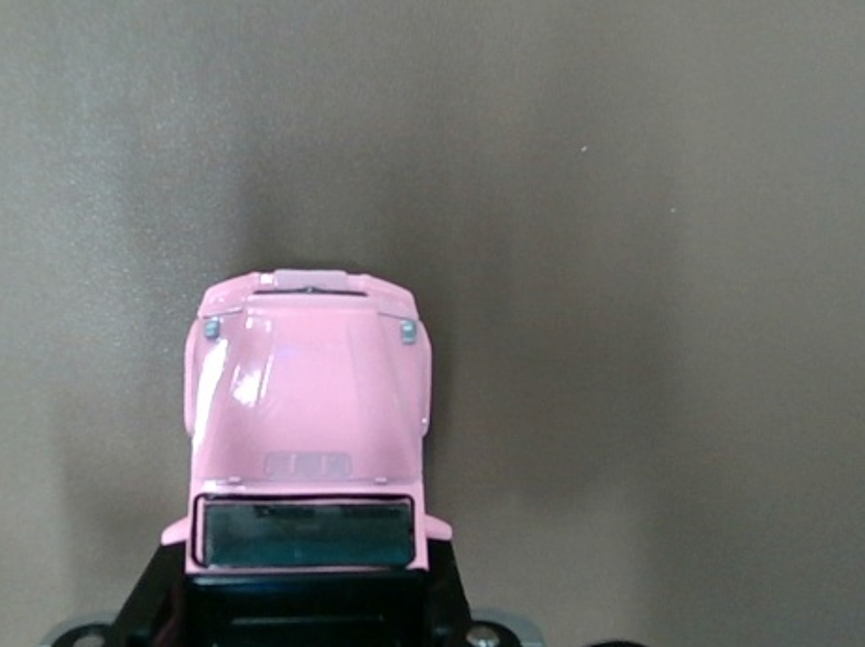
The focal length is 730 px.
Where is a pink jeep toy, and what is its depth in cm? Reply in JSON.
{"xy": [308, 364], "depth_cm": 14.7}
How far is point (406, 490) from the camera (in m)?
0.144
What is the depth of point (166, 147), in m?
0.169
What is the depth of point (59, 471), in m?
0.174
